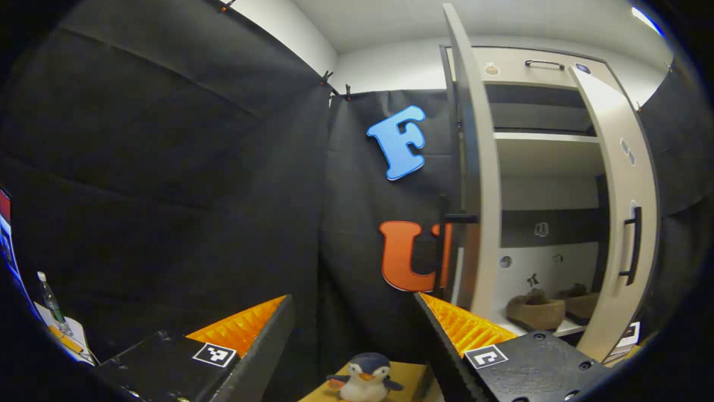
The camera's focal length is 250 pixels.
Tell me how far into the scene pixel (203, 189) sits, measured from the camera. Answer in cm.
Depth: 52.2 centimeters.
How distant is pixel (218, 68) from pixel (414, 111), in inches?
Around 31.6 inches.
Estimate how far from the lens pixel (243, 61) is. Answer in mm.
Depth: 567 millimeters.
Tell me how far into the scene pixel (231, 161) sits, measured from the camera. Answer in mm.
Its depth is about 594 millimeters.
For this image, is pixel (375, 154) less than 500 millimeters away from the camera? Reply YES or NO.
NO
